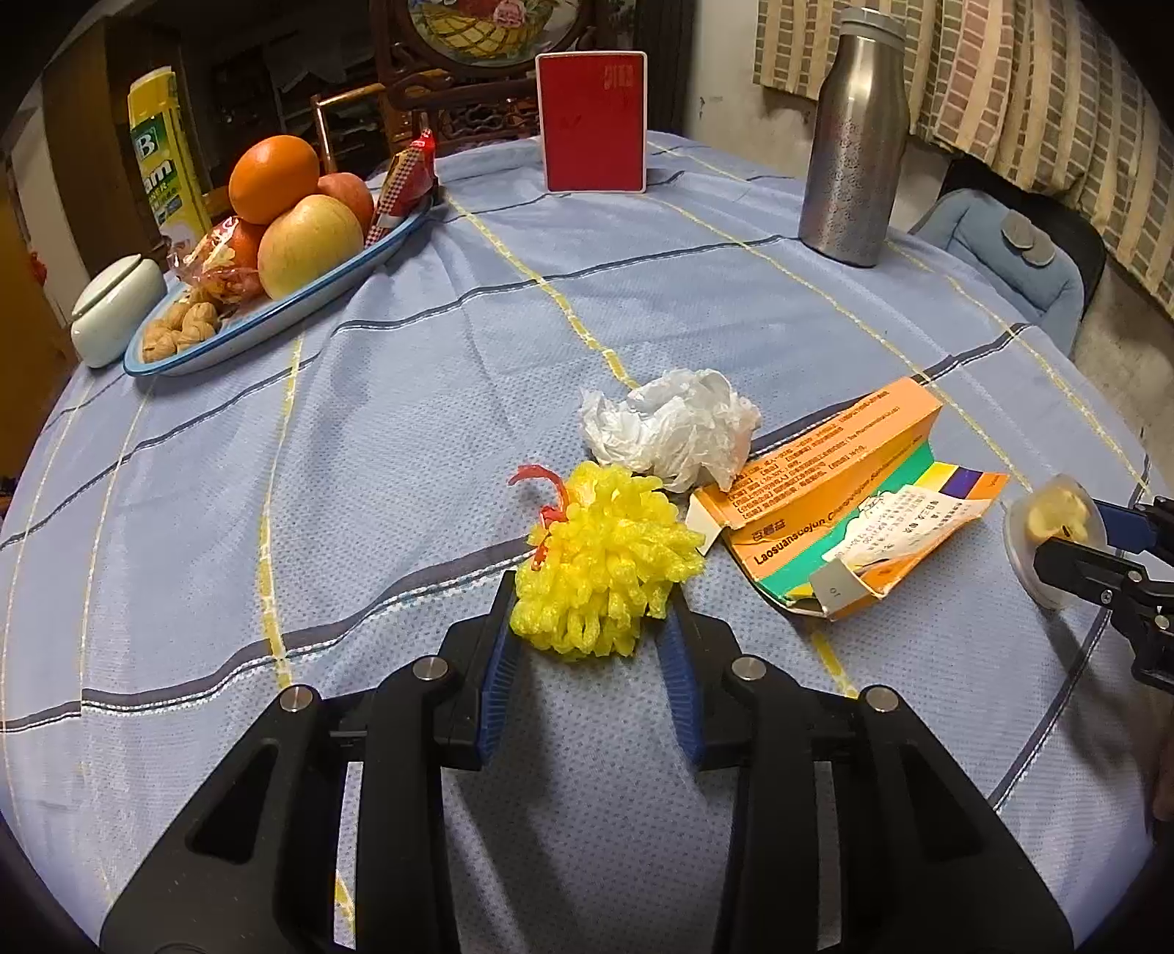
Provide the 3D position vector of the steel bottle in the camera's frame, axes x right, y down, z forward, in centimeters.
(18.6, -22.9, 21.0)

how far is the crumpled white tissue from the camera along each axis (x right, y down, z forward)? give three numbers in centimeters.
(2.5, -1.2, 13.1)

